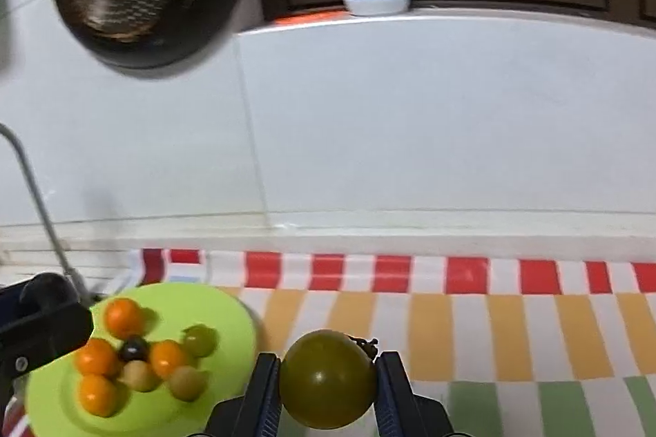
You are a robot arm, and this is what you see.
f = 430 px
<question>I'd like to know the width of the green tomato at (326, 378). [centimeters]</question>
<answer>approximately 2.7 cm</answer>
<question>Which object, the lime green plate or the green tomato at (326, 378), has more distance to the camera?</question>
<answer>the lime green plate</answer>
